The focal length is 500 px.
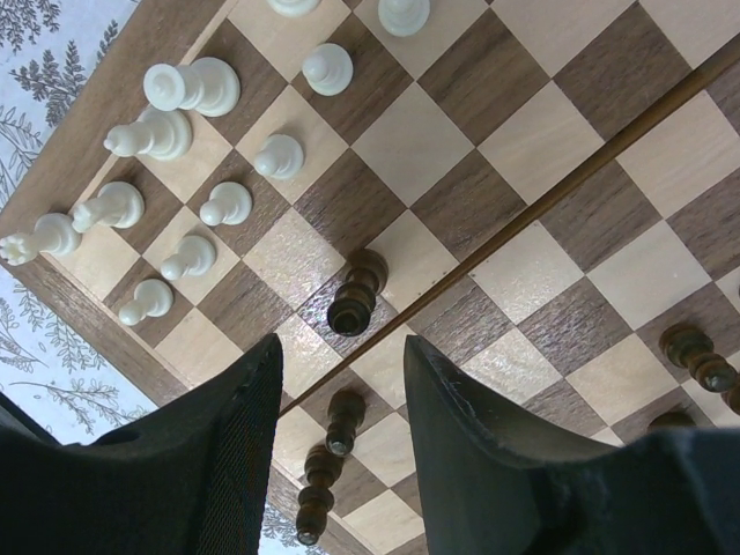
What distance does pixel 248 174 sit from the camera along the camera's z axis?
18.2cm

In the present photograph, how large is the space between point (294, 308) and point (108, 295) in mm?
82

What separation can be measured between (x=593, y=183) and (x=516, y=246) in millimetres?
32

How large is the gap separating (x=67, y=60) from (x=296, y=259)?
0.127 metres

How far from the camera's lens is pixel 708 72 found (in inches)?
6.14

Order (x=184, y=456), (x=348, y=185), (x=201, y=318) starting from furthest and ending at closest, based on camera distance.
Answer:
(x=201, y=318) > (x=348, y=185) > (x=184, y=456)

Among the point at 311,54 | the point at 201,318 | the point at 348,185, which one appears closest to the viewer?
the point at 311,54

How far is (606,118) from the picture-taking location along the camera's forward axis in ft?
0.535

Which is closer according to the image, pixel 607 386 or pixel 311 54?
pixel 311 54

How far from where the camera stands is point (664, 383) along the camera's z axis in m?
0.194

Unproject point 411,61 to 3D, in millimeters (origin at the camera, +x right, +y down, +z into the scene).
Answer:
(13, -70, 164)

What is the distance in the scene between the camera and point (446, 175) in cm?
17.5

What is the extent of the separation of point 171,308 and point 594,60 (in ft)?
0.585

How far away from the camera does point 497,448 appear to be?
0.066 metres

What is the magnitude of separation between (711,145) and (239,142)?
156 millimetres

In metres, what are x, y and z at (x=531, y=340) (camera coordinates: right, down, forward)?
(0.061, 0.024, 0.193)

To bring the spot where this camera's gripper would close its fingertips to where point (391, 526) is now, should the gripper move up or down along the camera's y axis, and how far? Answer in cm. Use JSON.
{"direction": "down", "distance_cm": 9.7}

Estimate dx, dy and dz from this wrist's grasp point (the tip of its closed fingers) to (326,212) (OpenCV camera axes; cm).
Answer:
(-0.8, -4.4, 3.5)

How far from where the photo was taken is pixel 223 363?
212 mm

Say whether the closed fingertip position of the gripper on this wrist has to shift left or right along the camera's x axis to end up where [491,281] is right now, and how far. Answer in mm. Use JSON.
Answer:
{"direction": "right", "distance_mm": 52}

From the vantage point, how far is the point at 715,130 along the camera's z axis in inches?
6.35

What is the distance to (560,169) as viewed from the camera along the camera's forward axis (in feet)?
0.557

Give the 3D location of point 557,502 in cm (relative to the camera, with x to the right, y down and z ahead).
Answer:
(1.8, 2.2, 4.9)

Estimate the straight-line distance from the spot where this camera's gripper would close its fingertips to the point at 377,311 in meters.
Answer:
0.047

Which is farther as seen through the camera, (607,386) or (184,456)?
(607,386)

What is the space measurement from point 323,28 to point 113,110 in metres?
0.083

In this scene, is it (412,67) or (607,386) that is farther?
(607,386)
